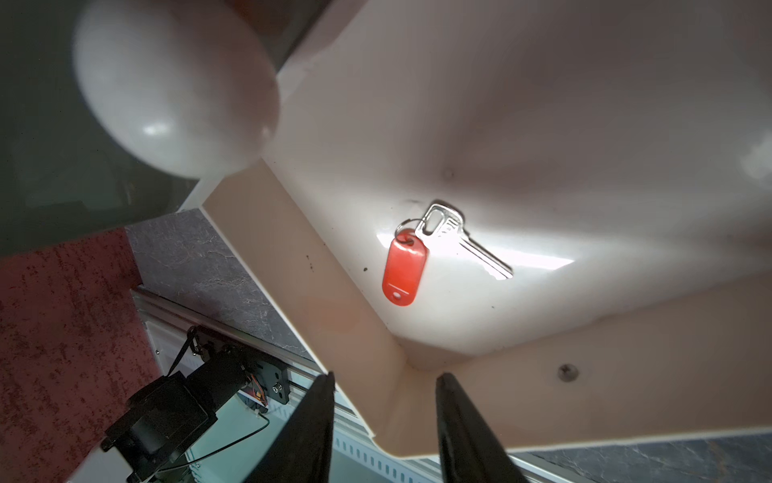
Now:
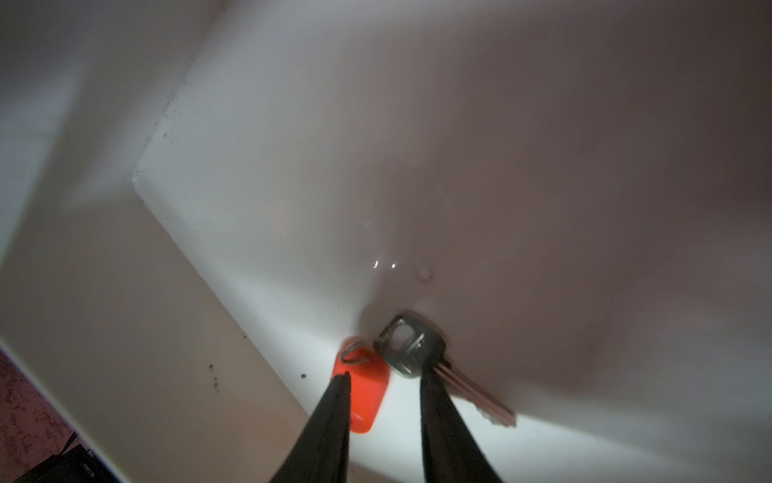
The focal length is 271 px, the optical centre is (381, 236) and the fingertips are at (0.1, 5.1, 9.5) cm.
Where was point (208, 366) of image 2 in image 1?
[305, 256]
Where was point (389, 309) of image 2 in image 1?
[426, 201]
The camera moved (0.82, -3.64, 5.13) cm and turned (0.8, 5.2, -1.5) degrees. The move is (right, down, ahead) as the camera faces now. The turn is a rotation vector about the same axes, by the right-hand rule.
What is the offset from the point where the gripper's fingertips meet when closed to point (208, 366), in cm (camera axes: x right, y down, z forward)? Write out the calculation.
In image 1: (305, 256)
Lens distortion: small
Corrected for the turn = (305, 256) rotated by (-0.8, -5.2, 1.5) degrees = (277, 258)
Parallax in y = 258 − 366 = -108 px
Pixels from centre = 258 − 236 = 22 px
Depth = (focal length × move down − pixels from centre × move ahead) ÷ parallax = (271 × (-3.64) − 22 × 5.13) ÷ (-108) = (-986.44 − 112.86) ÷ (-108) = -1099.3 ÷ (-108) = 10.2 cm
Right of the camera ≈ -6.5 cm
Down from the camera ≈ 4.6 cm
From the fingertips = (right, down, depth) − fingertips = (-6.5, 4.6, 10.2) − (0.1, 5.1, 9.5) = (-6.6, -0.5, 0.7) cm
If I closed now, would that point be between the fingertips? no
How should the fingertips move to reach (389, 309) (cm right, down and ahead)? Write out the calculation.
In image 1: (426, 201)
Lens distortion: small, but non-square pixels can throw off triangulation
Depth ≈ 9.0 cm
Right of the camera = (x − centre x) × depth ÷ focal length = (389 − 381) × 9.0 ÷ 271 = 0.3 cm
Down from the camera = (y − centre y) × depth ÷ focal length = (309 − 236) × 9.0 ÷ 271 = 2.4 cm
From the fingertips = (right, down, depth) − fingertips = (0.3, 2.4, 9.0) − (0.1, 5.1, 9.5) = (0.2, -2.7, -0.5) cm
If I closed now, would that point be between the fingertips? no
